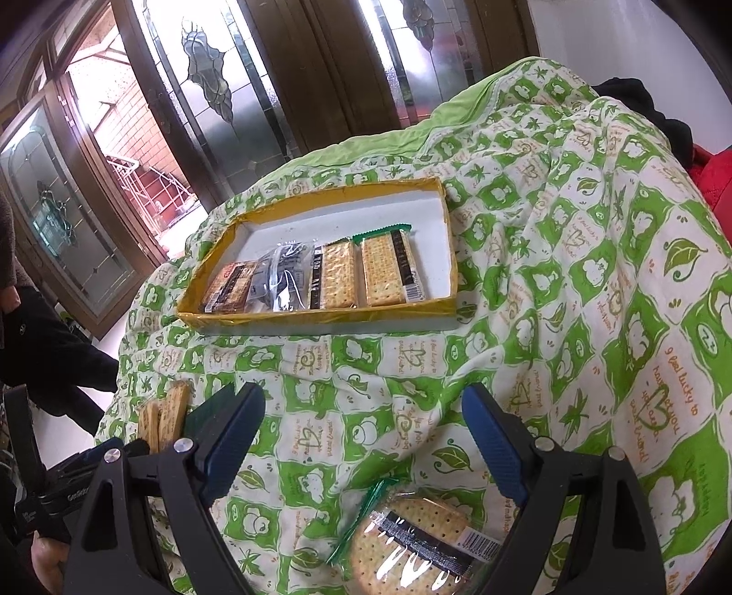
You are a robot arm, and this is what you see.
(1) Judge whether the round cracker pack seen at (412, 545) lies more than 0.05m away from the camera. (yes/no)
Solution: Yes.
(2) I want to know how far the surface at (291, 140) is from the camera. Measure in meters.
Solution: 0.994
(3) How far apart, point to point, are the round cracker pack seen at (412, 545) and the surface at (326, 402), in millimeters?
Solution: 123
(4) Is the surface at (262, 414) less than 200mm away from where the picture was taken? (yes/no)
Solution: Yes.
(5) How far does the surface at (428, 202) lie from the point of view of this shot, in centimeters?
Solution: 31.5
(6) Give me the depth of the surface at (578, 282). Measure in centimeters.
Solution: 16.0
